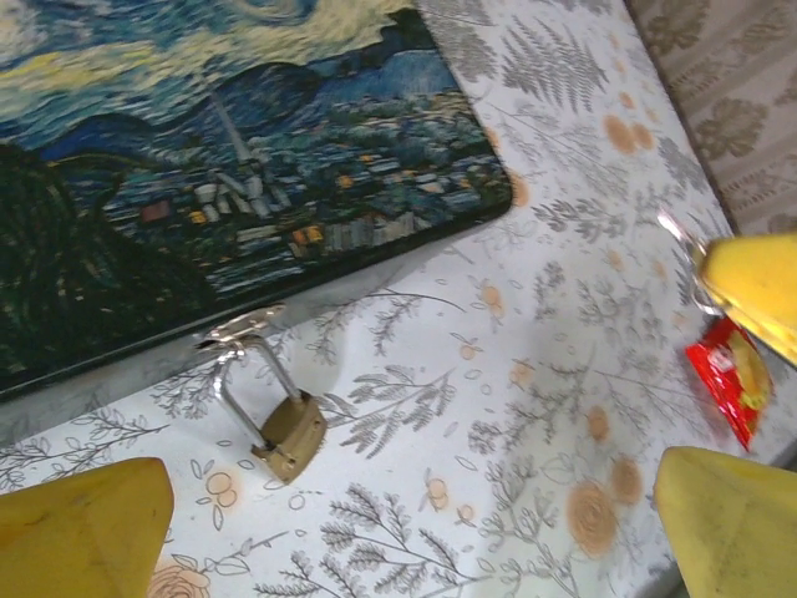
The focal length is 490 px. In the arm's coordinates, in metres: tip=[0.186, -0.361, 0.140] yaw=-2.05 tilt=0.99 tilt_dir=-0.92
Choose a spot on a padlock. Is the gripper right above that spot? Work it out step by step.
Padlock: pixel (290, 436)
Where the gripper would land: (244, 495)
Offset right in the picture ≈ 0.008 m
Offset up in the picture ≈ 0.019 m
Picture right, in the arm's axes = (cos(yaw), sin(yaw)) = (cos(-2.05), sin(-2.05)) = (-0.461, -0.887)
Picture up, in the arm's axes = (-sin(yaw), cos(yaw)) = (0.887, -0.461)
Move = offset right * picture right + offset up * picture up = 0.008 * (-0.461, -0.887) + 0.019 * (0.887, -0.461) = (0.013, -0.016) m
New position = tip + move = (0.186, -0.361) + (0.013, -0.016) = (0.199, -0.377) m
Distance to move = sqrt(0.013^2 + (-0.016)^2) = 0.021 m
Lined up (within 0.02 m)? 0.021 >= 0.02, so no
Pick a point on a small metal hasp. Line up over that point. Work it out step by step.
Small metal hasp: pixel (240, 328)
Where the gripper would land: (244, 495)
Offset right in the picture ≈ -0.025 m
Offset up in the picture ≈ 0.040 m
Picture right, in the arm's axes = (cos(yaw), sin(yaw)) = (cos(-2.05), sin(-2.05)) = (-0.461, -0.887)
Picture up, in the arm's axes = (-sin(yaw), cos(yaw)) = (0.887, -0.461)
Move = offset right * picture right + offset up * picture up = -0.025 * (-0.461, -0.887) + 0.040 * (0.887, -0.461) = (0.047, 0.004) m
New position = tip + move = (0.186, -0.361) + (0.047, 0.004) = (0.233, -0.357) m
Distance to move = sqrt(0.047^2 + 0.004^2) = 0.047 m
Lined up before moving (within 0.02 m)? 0.047 >= 0.02, so no
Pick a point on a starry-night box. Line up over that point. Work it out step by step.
Starry-night box: pixel (224, 163)
Where the gripper would land: (244, 495)
Offset right in the picture ≈ -0.038 m
Offset up in the picture ≈ 0.083 m
Picture right, in the arm's axes = (cos(yaw), sin(yaw)) = (cos(-2.05), sin(-2.05)) = (-0.461, -0.887)
Picture up, in the arm's axes = (-sin(yaw), cos(yaw)) = (0.887, -0.461)
Move = offset right * picture right + offset up * picture up = -0.038 * (-0.461, -0.887) + 0.083 * (0.887, -0.461) = (0.091, -0.005) m
New position = tip + move = (0.186, -0.361) + (0.091, -0.005) = (0.277, -0.366) m
Distance to move = sqrt(0.091^2 + (-0.005)^2) = 0.091 m
Lined up before moving (within 0.02 m)? 0.091 >= 0.02, so no
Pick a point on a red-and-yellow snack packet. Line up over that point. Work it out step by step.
Red-and-yellow snack packet: pixel (732, 380)
Where the gripper would land: (244, 495)
Offset right in the picture ≈ 0.345 m
Offset up in the picture ≈ 0.079 m
Picture right, in the arm's axes = (cos(yaw), sin(yaw)) = (cos(-2.05), sin(-2.05)) = (-0.461, -0.887)
Picture up, in the arm's axes = (-sin(yaw), cos(yaw)) = (0.887, -0.461)
Move = offset right * picture right + offset up * picture up = 0.345 * (-0.461, -0.887) + 0.079 * (0.887, -0.461) = (-0.089, -0.342) m
New position = tip + move = (0.186, -0.361) + (-0.089, -0.342) = (0.097, -0.703) m
Distance to move = sqrt((-0.089)^2 + (-0.342)^2) = 0.353 m
Lined up before moving (within 0.02 m)? 0.353 >= 0.02, so no
